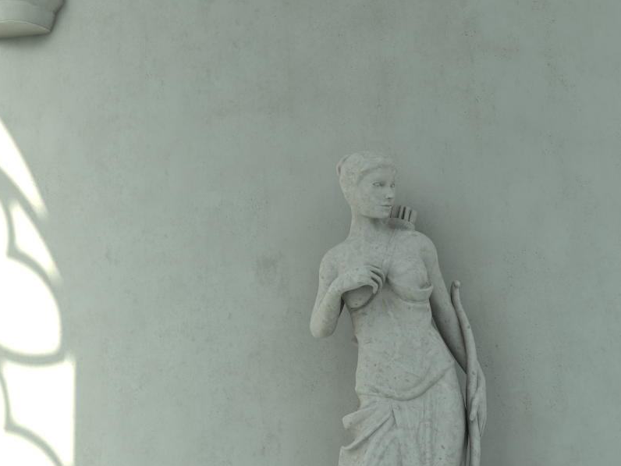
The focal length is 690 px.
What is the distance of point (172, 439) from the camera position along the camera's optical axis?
3.93 metres

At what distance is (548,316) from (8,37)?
3.73 metres

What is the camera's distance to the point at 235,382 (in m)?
3.94

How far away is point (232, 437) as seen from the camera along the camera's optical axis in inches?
153

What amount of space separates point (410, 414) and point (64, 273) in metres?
2.23

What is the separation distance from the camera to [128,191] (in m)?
4.21

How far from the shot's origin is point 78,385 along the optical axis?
405cm

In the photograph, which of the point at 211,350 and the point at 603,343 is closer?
the point at 603,343

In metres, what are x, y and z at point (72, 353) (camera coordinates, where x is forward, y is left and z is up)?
(4.09, 1.39, -0.70)

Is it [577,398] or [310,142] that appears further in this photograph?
[310,142]

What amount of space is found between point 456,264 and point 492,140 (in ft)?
2.46

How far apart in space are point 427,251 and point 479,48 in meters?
1.38

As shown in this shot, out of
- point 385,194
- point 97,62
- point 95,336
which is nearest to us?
point 385,194

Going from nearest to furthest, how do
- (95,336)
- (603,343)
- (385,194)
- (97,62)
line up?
1. (385,194)
2. (603,343)
3. (95,336)
4. (97,62)

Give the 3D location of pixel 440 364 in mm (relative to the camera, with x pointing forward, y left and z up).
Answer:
(3303, -624, -630)

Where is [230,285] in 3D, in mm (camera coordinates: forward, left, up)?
(4032, 464, -304)

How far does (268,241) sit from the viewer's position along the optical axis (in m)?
4.05

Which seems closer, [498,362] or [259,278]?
[498,362]

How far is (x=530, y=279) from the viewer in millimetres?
3816

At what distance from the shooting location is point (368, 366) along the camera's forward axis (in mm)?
3369

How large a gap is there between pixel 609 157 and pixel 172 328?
2.69 meters

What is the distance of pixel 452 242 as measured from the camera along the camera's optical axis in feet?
12.8

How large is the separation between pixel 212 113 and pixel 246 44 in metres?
0.48
